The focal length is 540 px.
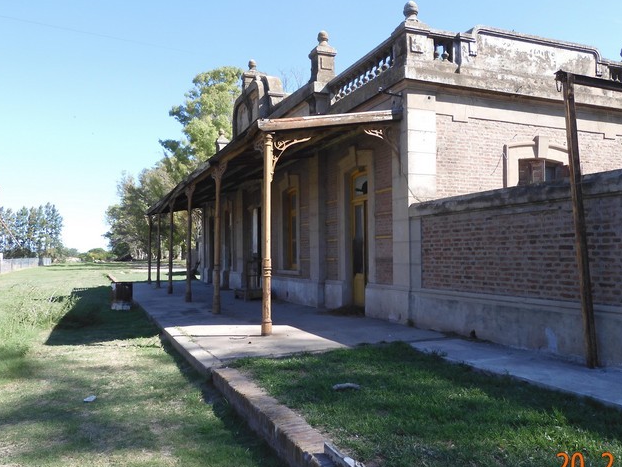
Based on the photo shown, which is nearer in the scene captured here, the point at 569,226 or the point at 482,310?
the point at 569,226

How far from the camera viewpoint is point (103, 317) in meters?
12.8

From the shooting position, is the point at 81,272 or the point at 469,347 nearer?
the point at 469,347

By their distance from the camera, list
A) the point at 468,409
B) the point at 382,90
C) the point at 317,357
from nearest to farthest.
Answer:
the point at 468,409
the point at 317,357
the point at 382,90

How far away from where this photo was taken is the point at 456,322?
807 cm

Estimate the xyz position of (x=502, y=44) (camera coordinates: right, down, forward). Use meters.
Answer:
(3.73, -3.68, 10.31)

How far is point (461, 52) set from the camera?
9.77 meters

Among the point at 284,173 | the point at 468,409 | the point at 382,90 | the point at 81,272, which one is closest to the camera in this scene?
the point at 468,409

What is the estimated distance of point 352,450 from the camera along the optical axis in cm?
345

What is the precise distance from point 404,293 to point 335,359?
10.6 ft

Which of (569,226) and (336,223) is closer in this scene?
(569,226)

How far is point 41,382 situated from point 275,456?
384cm

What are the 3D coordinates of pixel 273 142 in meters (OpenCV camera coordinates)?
(-0.61, -1.48, 8.78)

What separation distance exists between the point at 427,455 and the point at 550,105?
919cm

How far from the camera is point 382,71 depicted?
1011 centimetres

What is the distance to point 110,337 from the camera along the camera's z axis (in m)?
9.85

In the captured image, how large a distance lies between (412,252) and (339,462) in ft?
20.6

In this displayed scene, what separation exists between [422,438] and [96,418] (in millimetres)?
3080

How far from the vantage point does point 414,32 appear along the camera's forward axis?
30.6ft

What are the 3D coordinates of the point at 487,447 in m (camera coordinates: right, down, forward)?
(1.14, 1.38, 3.39)

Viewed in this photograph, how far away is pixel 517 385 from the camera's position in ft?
16.3

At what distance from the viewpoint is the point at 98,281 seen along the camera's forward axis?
2845 centimetres

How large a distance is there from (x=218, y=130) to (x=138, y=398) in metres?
28.8
